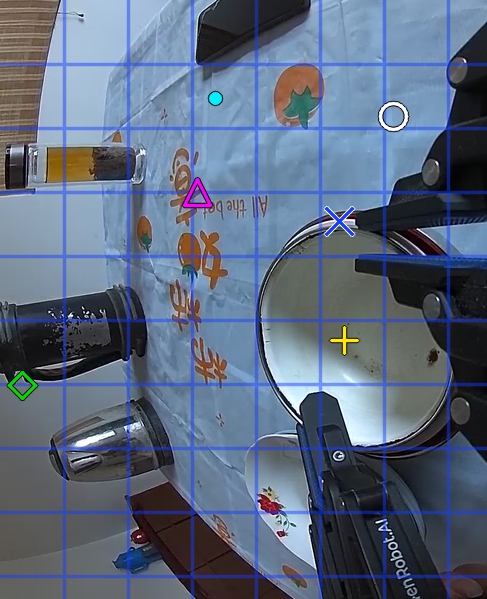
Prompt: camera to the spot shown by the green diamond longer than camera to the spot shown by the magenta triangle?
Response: yes

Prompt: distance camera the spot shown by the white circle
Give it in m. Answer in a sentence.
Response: The estimated depth of the spot shown by the white circle from the camera is 0.162 meters.

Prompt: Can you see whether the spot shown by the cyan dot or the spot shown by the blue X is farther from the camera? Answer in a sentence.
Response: In terms of distance to the camera, between the spot shown by the cyan dot and the spot shown by the blue X the larger belongs to the spot shown by the cyan dot.

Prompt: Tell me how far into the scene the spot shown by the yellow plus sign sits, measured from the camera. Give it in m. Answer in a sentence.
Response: From the viewpoint of this photo, the spot shown by the yellow plus sign is 0.187 meters away.

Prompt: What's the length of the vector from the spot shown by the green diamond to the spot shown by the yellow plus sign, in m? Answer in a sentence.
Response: A string stretched from the spot shown by the green diamond to the spot shown by the yellow plus sign would measure 1.972 meters.

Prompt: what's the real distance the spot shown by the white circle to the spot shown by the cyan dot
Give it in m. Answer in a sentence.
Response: The segment joining the spot shown by the white circle and the spot shown by the cyan dot has a length of 0.203 meters.

